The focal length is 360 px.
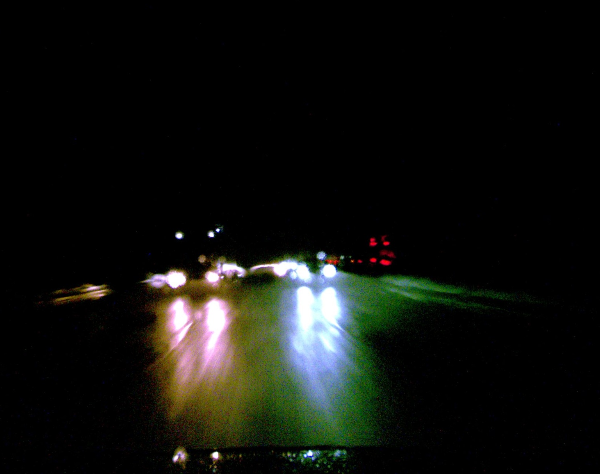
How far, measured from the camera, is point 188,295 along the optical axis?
1949cm

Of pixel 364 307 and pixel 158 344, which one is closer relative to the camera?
pixel 158 344

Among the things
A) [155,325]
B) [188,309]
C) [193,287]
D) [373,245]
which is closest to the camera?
[155,325]

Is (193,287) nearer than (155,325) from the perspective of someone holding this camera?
No

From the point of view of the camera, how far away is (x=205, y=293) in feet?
68.8

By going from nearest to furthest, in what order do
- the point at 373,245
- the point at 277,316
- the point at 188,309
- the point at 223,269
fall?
the point at 277,316 < the point at 188,309 < the point at 223,269 < the point at 373,245

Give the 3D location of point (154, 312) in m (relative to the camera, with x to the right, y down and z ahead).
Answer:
(-5.33, 2.76, 12.40)

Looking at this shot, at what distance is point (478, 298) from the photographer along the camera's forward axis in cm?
1154

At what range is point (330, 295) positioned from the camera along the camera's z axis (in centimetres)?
1780

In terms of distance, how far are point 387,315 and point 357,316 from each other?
0.90 m

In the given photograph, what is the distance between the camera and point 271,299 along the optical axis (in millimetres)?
16227

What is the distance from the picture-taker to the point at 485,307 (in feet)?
36.2

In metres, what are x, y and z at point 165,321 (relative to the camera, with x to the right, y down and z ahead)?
(-4.12, 2.59, 10.40)

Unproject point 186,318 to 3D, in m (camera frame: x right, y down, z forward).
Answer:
(-3.63, 2.59, 10.86)

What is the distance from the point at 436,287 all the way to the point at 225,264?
45.3ft

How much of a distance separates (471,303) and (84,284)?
19180mm

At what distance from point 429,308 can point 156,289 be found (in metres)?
16.9

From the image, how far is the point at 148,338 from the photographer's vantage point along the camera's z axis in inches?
312

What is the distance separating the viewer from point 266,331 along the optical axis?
853 cm

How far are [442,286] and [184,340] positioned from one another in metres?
10.2

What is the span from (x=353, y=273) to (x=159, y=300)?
1516 cm

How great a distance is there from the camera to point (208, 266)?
2009 centimetres

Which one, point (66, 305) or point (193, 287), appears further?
point (193, 287)
